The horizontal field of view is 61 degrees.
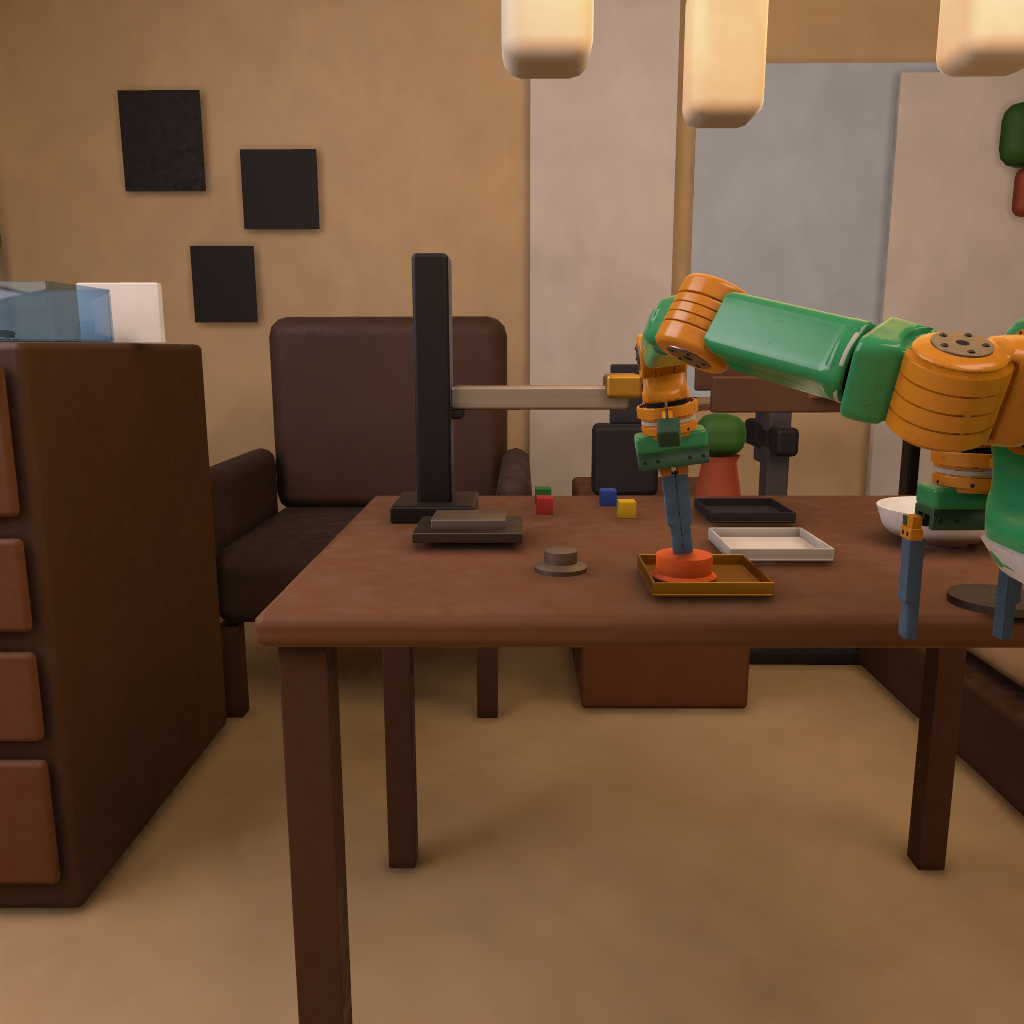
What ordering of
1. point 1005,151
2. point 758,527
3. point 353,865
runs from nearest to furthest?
point 758,527 → point 353,865 → point 1005,151

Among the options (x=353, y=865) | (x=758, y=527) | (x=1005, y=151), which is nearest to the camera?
(x=758, y=527)

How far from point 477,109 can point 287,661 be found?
3.329 metres

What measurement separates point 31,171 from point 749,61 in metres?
3.206

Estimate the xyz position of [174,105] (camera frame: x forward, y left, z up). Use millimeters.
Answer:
(3688, 1446, 1741)

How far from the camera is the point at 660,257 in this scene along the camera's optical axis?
12.319 ft

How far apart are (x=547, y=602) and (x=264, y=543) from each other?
1747 mm

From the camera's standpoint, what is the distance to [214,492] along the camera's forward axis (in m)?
2.468

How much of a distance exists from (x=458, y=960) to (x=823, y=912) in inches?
27.81

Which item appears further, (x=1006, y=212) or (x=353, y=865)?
(x=1006, y=212)

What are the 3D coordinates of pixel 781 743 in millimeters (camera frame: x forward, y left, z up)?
(2364, -740, -636)

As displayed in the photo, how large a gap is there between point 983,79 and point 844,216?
75.8cm

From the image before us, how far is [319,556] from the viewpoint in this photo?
1214mm

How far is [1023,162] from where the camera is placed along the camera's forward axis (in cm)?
362.5

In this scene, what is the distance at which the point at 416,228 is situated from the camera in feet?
12.465

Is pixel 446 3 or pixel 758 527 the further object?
pixel 446 3

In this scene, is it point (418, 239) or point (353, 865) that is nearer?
point (353, 865)

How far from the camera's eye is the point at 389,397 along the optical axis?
3.044m

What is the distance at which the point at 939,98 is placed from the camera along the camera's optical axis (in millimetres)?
3624

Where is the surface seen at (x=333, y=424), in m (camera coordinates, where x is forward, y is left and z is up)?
(3.064, 0.635, 0.311)

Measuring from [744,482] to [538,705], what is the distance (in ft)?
6.068

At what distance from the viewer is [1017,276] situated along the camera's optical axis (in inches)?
147.86

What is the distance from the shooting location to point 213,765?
7.369 ft
